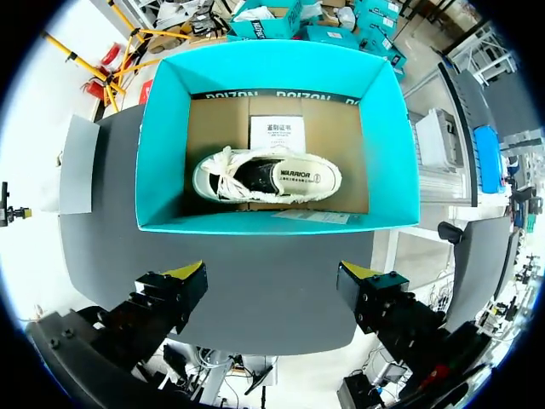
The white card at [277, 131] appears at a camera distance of 14 inches.
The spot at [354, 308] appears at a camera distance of 3 inches.
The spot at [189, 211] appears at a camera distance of 13 inches.
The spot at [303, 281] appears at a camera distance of 14 inches.
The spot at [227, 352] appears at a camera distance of 14 inches.
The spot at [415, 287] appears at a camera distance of 40 inches.
